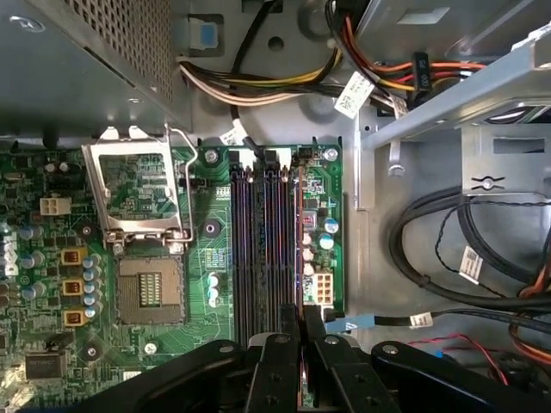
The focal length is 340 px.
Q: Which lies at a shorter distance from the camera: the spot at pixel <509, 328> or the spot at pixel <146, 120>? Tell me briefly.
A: The spot at pixel <146, 120>, by the look of it.
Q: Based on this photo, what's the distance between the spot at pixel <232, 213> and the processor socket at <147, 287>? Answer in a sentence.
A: That's roughly 70 millimeters.
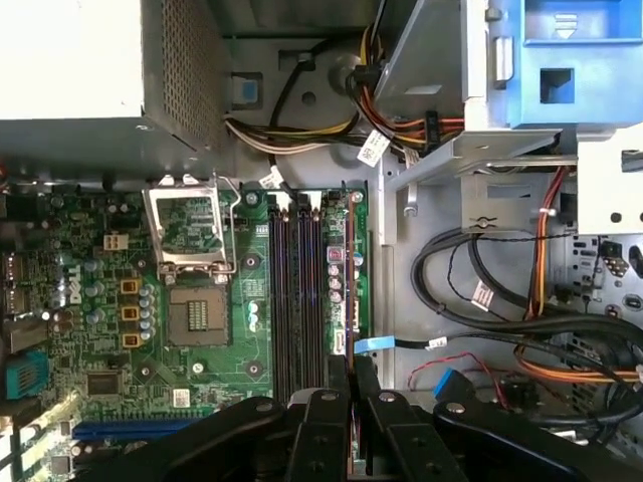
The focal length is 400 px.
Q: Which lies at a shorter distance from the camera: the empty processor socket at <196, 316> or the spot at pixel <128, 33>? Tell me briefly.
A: The spot at pixel <128, 33>, by the look of it.
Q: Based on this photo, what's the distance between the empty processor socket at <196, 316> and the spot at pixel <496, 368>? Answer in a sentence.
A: That's roughly 219 millimeters.
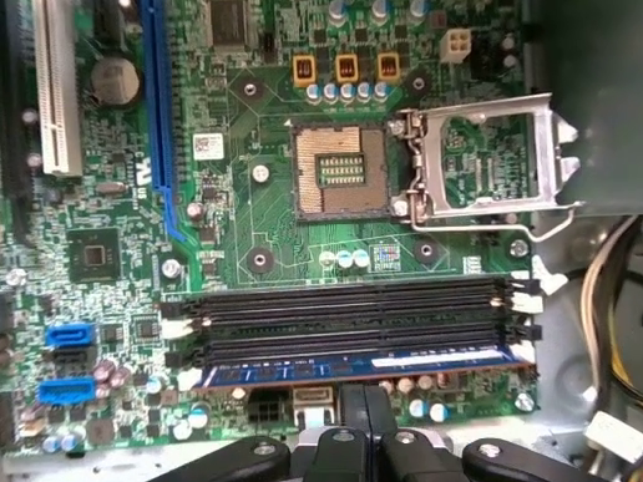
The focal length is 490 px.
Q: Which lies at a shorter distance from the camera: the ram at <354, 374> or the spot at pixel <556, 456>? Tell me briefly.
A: The ram at <354, 374>, by the look of it.
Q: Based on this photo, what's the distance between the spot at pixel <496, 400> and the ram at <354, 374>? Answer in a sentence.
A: That's roughly 79 millimeters.
